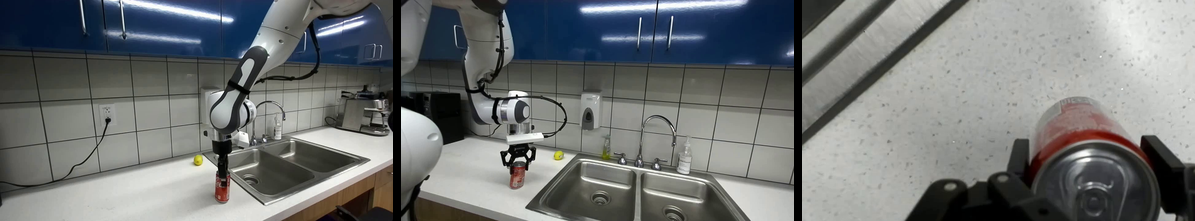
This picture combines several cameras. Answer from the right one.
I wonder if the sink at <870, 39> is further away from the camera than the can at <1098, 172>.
yes
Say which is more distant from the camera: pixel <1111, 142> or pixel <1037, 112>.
pixel <1037, 112>
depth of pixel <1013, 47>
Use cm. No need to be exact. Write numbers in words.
twenty-two centimetres
